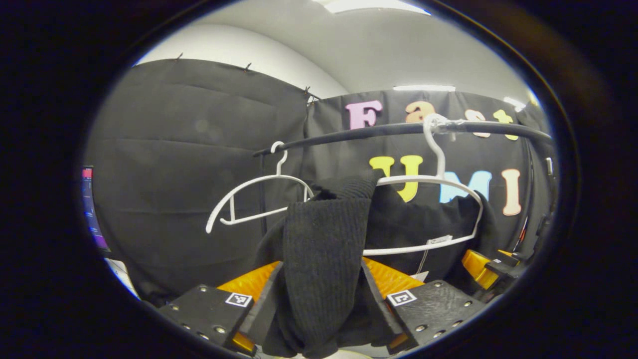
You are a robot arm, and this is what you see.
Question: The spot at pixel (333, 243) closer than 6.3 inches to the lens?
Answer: yes

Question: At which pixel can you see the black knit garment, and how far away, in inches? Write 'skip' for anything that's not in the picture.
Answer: (321, 259), 3.2 inches

